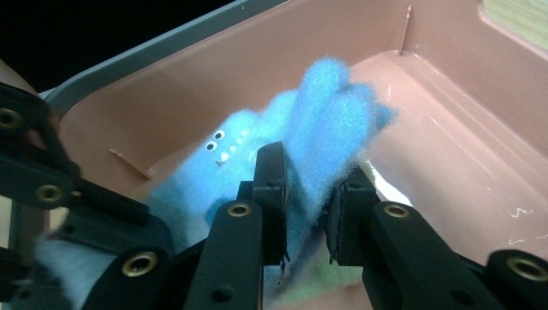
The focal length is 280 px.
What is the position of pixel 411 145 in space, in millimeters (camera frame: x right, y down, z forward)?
(94, -6, 191)

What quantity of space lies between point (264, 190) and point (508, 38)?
0.177m

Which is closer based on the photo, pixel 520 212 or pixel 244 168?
pixel 244 168

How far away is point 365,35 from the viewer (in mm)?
214

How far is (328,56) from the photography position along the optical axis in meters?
0.214

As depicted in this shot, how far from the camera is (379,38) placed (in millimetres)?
221

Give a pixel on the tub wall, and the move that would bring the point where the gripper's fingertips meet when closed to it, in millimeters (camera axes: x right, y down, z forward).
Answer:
[194,71], offset (-59, -60, 67)

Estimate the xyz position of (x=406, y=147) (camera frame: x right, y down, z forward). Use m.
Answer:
(0.090, -0.005, 0.191)

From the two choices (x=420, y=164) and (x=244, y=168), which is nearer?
(x=244, y=168)

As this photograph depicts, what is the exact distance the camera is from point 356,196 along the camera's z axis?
0.076m

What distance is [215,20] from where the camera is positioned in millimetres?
163

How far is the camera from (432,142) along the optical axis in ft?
0.620

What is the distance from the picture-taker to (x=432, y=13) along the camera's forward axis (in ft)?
0.633

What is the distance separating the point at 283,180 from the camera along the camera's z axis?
0.258 ft

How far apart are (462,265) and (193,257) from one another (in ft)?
0.184

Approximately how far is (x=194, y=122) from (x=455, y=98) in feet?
0.625

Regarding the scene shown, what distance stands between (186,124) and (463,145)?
19.1cm

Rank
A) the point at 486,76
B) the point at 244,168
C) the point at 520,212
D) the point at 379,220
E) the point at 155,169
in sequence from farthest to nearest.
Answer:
the point at 155,169
the point at 486,76
the point at 520,212
the point at 244,168
the point at 379,220
